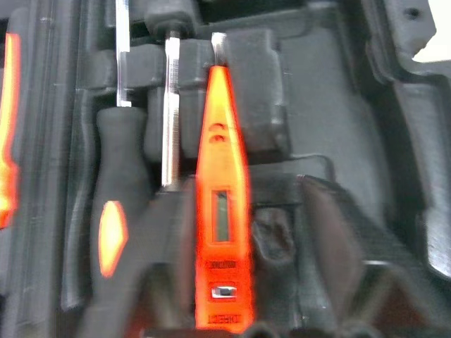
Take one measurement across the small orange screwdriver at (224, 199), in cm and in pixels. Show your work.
Actual size ≈ 1.7 cm
Endpoints: (197, 199), (249, 199)
Size in the image = 249 - 197 = 52 px
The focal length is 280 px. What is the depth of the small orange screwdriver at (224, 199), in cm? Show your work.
Distance from the camera = focal length * actual size / size in the image = 280 * 1.7 / 52 = 9.2 cm
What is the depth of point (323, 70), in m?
0.12
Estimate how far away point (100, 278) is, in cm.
9.7
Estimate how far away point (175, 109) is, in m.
0.11
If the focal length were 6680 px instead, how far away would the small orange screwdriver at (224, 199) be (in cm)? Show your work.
Distance from the camera = focal length * actual size / size in the image = 6680 * 1.7 / 52 = 218.4 cm
